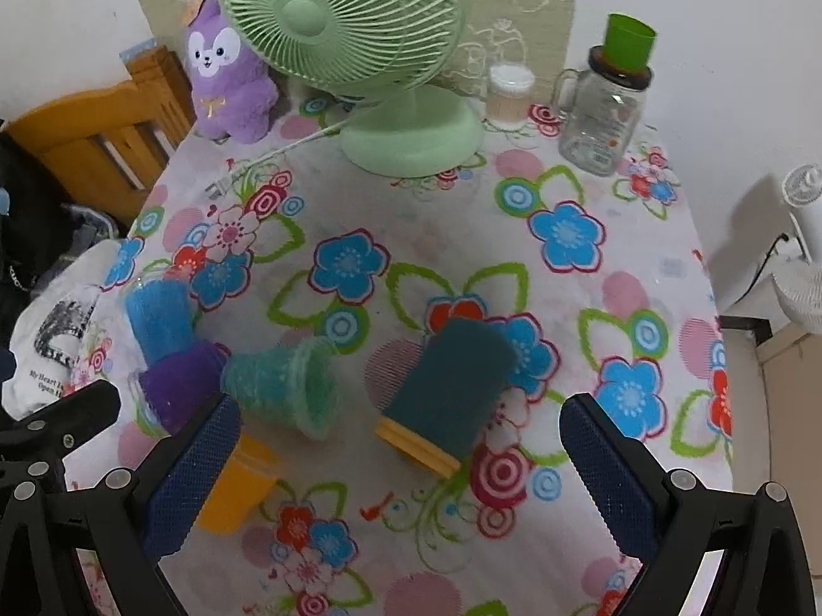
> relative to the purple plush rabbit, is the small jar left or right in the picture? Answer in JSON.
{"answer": "right"}
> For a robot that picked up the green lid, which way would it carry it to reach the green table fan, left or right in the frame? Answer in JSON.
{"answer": "left"}
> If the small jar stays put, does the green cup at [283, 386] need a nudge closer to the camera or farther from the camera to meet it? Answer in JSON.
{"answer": "farther"}
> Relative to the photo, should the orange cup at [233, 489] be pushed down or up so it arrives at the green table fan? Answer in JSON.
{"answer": "up"}
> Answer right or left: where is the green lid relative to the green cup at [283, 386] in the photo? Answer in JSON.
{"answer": "right"}
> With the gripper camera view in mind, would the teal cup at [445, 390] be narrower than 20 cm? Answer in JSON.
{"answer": true}
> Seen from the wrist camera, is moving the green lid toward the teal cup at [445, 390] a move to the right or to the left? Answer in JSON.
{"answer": "left"}
